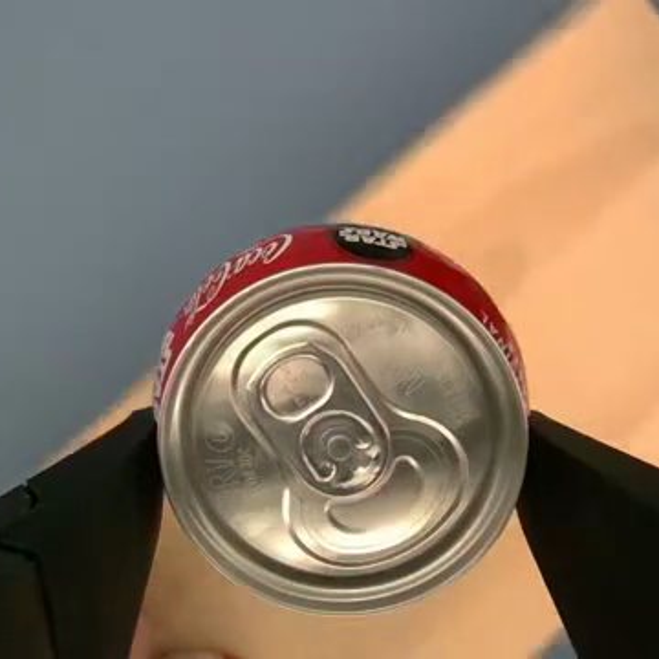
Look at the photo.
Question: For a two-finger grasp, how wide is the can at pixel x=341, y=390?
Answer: 5.7cm.

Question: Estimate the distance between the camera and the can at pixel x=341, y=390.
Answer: 9.1cm.

